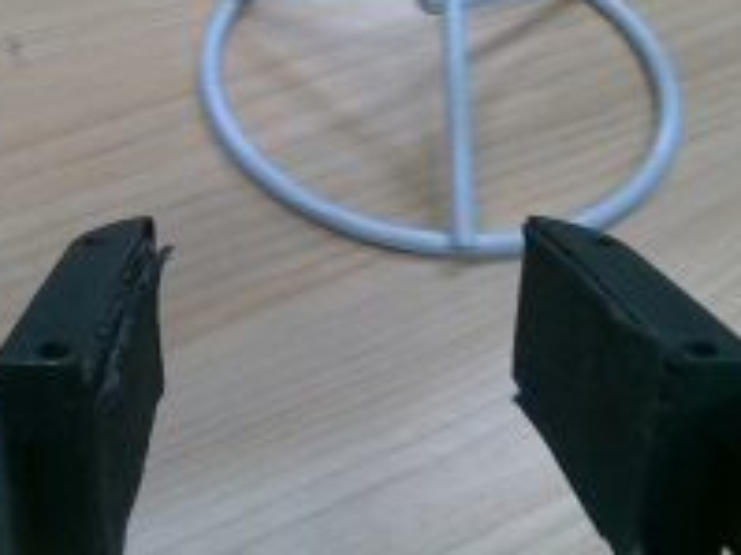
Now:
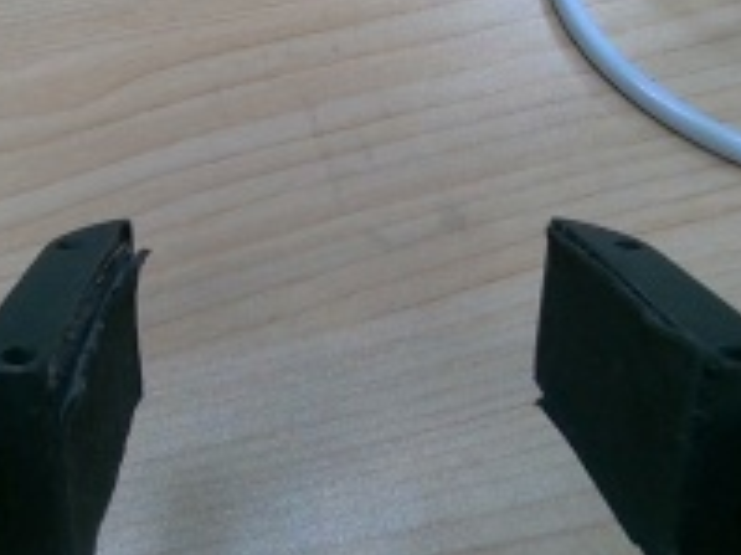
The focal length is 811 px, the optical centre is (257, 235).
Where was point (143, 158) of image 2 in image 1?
out of view
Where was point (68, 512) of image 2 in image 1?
on the gripper
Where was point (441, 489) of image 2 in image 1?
hidden
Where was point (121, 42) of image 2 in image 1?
out of view
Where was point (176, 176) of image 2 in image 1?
out of view
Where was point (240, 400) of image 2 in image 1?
out of view
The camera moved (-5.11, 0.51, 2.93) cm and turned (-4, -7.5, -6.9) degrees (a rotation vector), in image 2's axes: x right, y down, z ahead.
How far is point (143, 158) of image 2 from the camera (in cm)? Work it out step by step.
Same point in image 1: out of view, so can't triangulate
Estimated depth ≈ 17.6 cm
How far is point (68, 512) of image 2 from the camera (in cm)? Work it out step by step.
Same point in image 1: it moves with the camera, so can't triangulate
Estimated depth ≈ 7.2 cm
